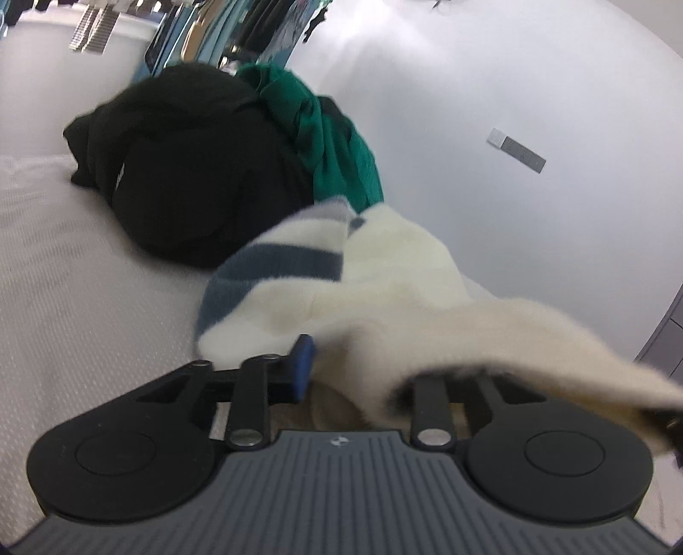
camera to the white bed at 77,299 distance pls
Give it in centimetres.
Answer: Around 21.6cm.
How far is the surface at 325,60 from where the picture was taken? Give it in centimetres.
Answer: Around 171.0cm.
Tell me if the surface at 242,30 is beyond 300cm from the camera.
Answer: Nope.
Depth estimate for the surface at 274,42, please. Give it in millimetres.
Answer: Around 1226mm.
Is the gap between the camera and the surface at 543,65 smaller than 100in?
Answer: Yep.
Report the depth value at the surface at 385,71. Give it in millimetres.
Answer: Around 1596mm.
